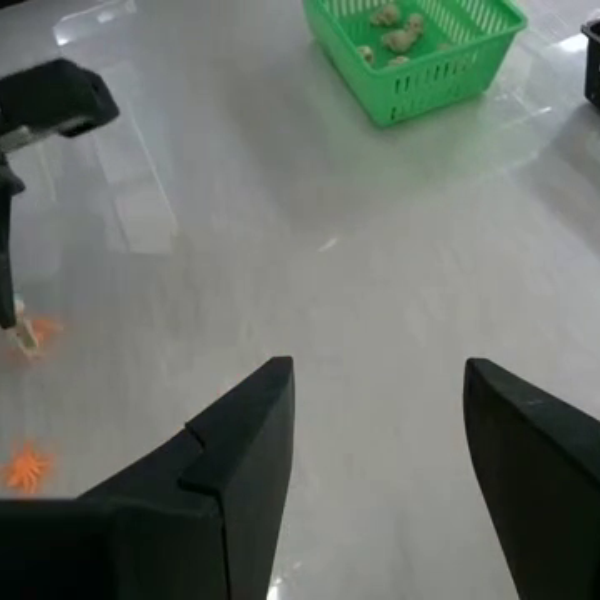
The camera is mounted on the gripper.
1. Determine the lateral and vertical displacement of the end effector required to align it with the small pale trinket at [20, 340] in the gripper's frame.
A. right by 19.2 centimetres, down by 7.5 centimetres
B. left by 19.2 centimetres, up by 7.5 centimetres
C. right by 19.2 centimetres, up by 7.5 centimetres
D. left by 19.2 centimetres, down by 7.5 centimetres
D
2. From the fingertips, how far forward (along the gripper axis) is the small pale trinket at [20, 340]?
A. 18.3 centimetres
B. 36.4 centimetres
A
